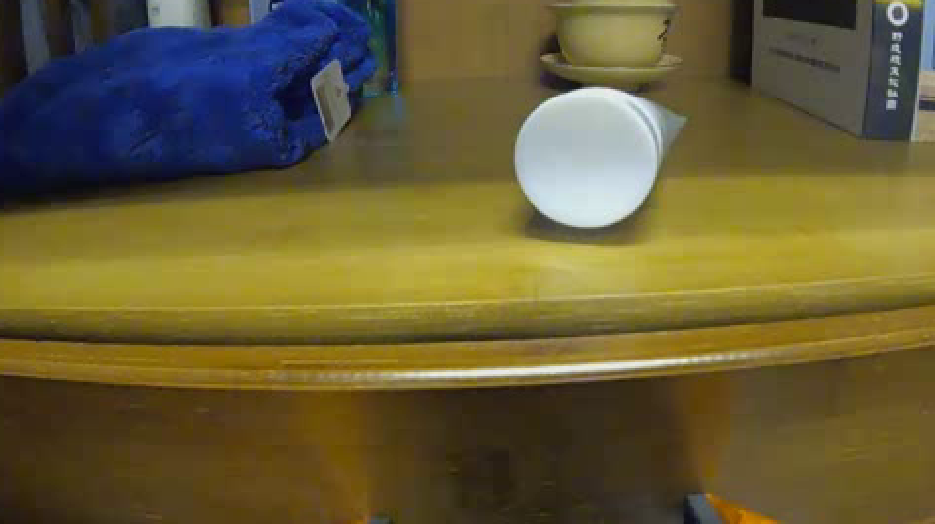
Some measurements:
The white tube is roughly 37 millimetres across.
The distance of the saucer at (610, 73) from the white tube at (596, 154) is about 241 millimetres.
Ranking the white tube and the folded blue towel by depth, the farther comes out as the folded blue towel.
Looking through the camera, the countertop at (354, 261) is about 156 millimetres away.
